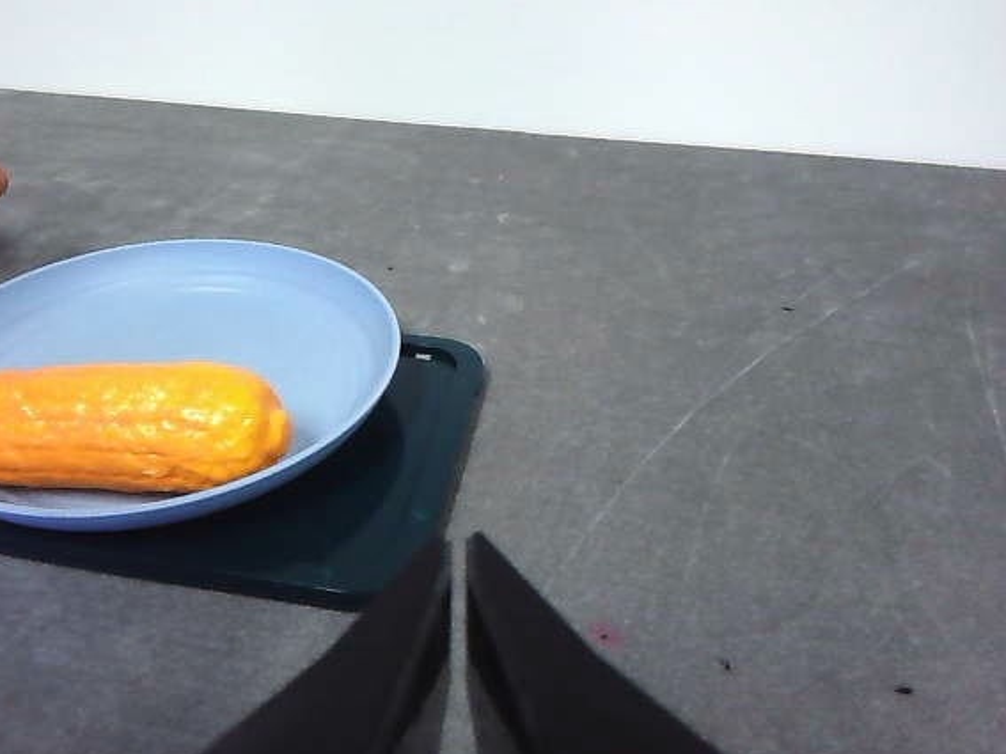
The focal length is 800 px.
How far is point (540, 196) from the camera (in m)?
0.590
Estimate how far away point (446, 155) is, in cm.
66.2
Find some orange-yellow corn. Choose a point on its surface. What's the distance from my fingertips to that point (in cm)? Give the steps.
Where the fingertips would meet: at (460, 556), depth ~ 12.3 cm
Orange-yellow corn: at (96, 426), depth ~ 27.8 cm
Ahead = object depth - fingertip depth = 27.8 - 12.3 = 15.5 cm
Right of the fingertips ~ -12.5 cm
Down from the fingertips ~ -0.8 cm
Total distance = sqrt(ahead**2 + right**2 + down**2) = sqrt(15.5**2 + (-12.5)**2 + (-0.8)**2) = 19.9 cm
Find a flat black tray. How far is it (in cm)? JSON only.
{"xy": [389, 501], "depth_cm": 30.4}
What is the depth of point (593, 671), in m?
0.080
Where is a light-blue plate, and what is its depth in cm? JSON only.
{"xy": [212, 306], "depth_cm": 41.0}
